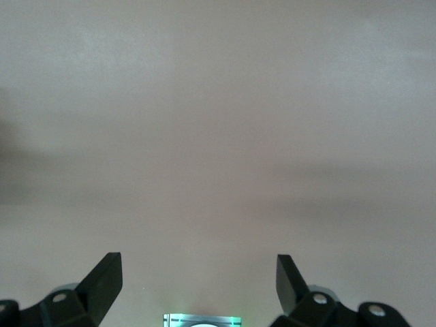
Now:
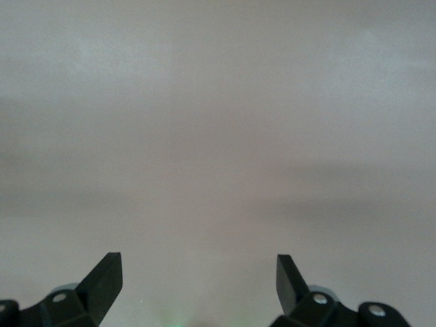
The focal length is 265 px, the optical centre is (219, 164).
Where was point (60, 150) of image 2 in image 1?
[64, 139]
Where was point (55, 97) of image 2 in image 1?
[58, 86]
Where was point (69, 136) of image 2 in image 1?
[72, 125]
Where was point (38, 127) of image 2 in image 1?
[41, 116]
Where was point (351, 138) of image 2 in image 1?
[350, 127]
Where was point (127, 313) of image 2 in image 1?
[129, 300]
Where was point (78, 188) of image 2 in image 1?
[81, 177]
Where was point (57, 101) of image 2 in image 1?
[60, 91]
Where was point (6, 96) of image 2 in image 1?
[10, 85]
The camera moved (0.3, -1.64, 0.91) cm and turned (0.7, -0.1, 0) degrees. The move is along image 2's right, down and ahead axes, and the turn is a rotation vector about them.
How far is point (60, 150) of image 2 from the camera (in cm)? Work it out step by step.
In image 1: (64, 139)
Lens distortion: small
Without the rotation = (64, 139) rotated by (-0.7, 0.1, 0) degrees = (65, 142)
Shift in y = 142 - 150 = -8 px, too small to triangulate
Estimated depth ~ 53.8 cm
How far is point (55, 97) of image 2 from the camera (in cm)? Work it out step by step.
In image 1: (58, 86)
Lens distortion: small
Without the rotation = (58, 86) rotated by (-0.7, 0.1, 0) degrees = (59, 90)
Shift in y = 90 - 97 = -7 px, too small to triangulate
Estimated depth ~ 51.4 cm
